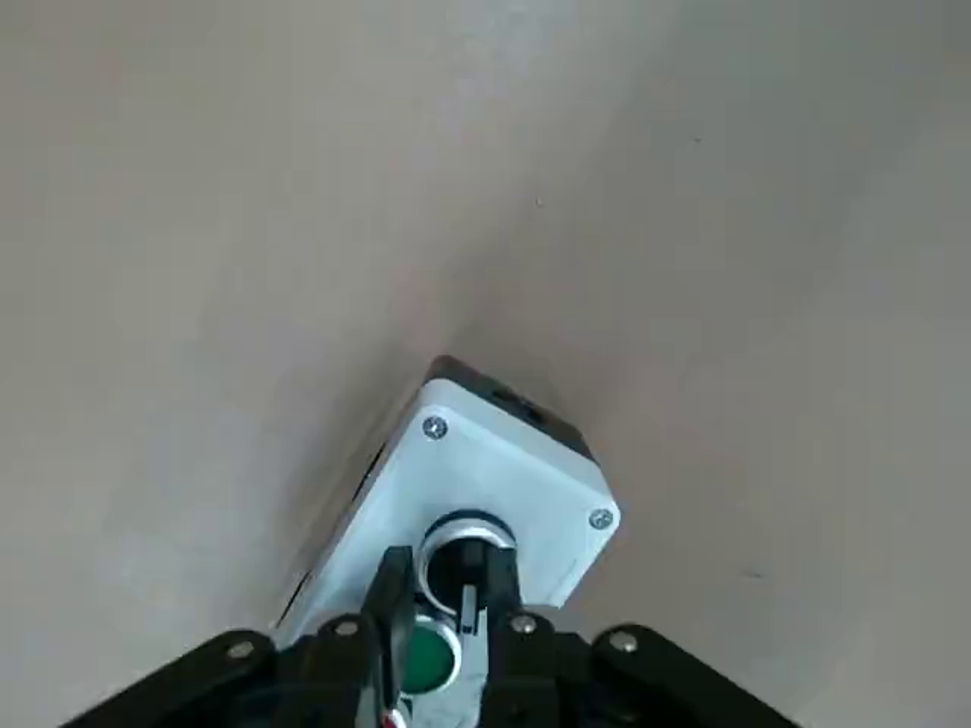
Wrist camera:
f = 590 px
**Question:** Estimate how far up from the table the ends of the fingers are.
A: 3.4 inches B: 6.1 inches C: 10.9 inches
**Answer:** A

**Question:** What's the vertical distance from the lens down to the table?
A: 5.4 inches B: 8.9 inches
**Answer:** B

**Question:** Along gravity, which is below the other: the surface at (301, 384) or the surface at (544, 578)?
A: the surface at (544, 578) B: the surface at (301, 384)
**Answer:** B

